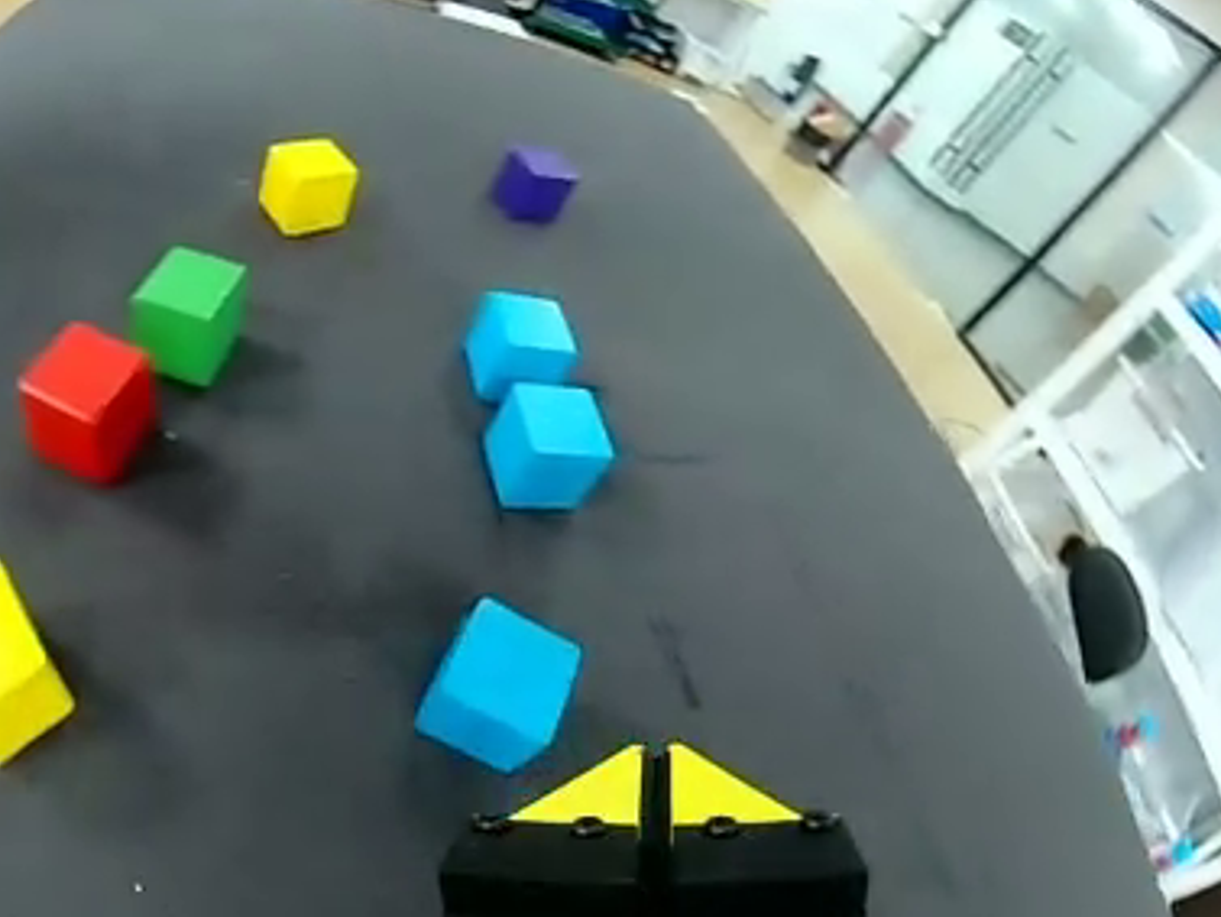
If the only one of the red cube seen at (x=111, y=422) and the yellow cube seen at (x=312, y=179) left unmoved is the one nearest the lens, is the red cube seen at (x=111, y=422) left unmoved?
Yes.
Viewing this photo the right way up, on which side of the light-blue cube seen at (x=500, y=691) does the yellow cube seen at (x=312, y=179) appear: left or right?
Left.
Scanning the image left to right, which of the light-blue cube seen at (x=500, y=691) or the green cube seen at (x=189, y=302) would the arm reach last?
The light-blue cube.
With a depth crop keeping only points closer than some threshold, which of the light-blue cube seen at (x=500, y=691) or the yellow cube seen at (x=312, y=179) could be kept while the other is removed?
The light-blue cube.
